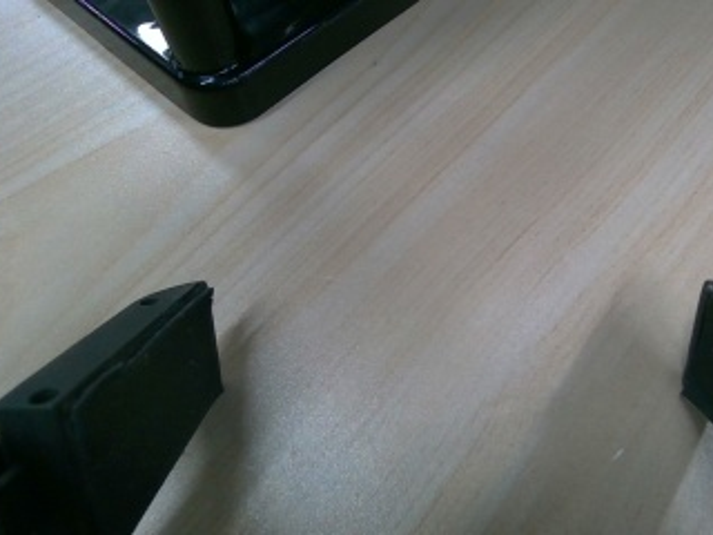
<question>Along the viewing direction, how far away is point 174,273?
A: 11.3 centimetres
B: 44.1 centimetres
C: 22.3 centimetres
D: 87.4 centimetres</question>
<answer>A: 11.3 centimetres</answer>
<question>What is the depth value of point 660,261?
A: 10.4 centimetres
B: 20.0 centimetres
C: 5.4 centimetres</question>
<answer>A: 10.4 centimetres</answer>
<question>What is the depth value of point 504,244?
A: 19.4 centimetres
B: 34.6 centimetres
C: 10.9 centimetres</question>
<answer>C: 10.9 centimetres</answer>
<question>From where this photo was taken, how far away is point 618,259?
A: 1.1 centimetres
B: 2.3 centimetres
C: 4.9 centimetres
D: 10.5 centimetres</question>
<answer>D: 10.5 centimetres</answer>
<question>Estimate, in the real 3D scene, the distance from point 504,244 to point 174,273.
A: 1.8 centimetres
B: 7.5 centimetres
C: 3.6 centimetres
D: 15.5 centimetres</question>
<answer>B: 7.5 centimetres</answer>
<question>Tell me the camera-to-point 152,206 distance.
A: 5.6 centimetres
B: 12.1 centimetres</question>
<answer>B: 12.1 centimetres</answer>
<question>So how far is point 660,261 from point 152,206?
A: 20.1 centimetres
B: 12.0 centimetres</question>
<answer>B: 12.0 centimetres</answer>
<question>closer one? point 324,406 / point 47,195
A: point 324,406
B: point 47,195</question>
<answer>A: point 324,406</answer>
